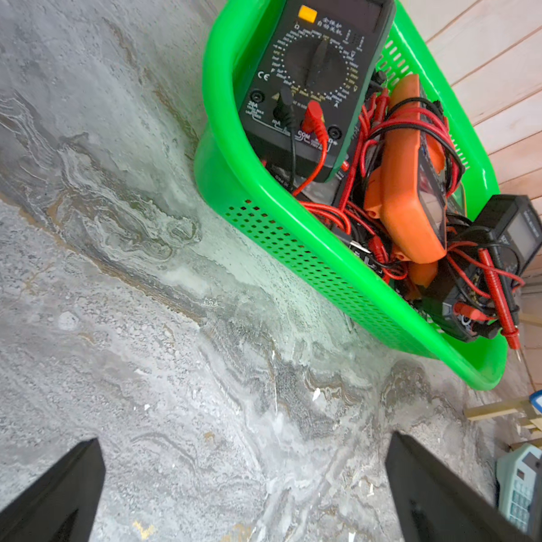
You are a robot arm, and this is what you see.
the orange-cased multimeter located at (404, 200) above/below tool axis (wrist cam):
up 3 cm
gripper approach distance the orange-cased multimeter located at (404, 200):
16 cm
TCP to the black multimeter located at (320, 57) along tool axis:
18 cm
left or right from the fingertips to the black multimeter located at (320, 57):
right
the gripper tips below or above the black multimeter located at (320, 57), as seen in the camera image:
below
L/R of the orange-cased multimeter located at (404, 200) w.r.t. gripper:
right
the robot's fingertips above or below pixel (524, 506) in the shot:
above
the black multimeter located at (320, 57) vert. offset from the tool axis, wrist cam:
up 12 cm
